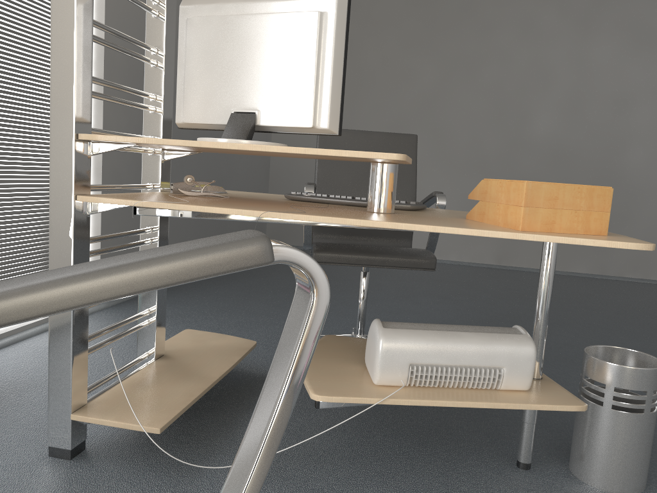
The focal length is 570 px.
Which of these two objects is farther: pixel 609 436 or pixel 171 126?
pixel 171 126

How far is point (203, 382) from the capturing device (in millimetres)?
1829

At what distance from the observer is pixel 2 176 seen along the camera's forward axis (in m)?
2.46

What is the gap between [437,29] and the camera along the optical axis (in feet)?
18.3

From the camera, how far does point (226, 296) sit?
366 centimetres

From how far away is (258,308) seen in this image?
3405mm

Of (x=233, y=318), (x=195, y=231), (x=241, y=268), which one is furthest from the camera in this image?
(x=195, y=231)

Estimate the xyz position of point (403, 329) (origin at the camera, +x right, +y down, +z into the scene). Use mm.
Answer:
(201, 222, 1518)

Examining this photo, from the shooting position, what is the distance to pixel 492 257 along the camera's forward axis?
5739 millimetres

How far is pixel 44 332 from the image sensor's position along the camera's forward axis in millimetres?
2671

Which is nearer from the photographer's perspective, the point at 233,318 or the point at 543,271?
the point at 543,271

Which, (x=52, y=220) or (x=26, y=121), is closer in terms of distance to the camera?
(x=52, y=220)

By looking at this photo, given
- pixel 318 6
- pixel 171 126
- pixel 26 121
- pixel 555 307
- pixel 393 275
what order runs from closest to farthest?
pixel 318 6 < pixel 171 126 < pixel 26 121 < pixel 555 307 < pixel 393 275

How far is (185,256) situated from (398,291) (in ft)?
12.7

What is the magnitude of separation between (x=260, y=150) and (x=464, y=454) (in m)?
1.13

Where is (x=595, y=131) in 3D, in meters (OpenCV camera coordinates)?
(2.55, -1.09, 5.43)

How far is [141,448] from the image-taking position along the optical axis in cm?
166

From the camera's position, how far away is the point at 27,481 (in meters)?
1.46

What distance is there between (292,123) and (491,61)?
4.61 m

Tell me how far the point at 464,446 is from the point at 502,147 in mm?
4307

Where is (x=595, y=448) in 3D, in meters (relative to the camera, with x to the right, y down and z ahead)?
(0.76, 0.57, 1.62)

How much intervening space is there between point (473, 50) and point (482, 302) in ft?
9.15

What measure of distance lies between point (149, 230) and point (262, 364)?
825mm
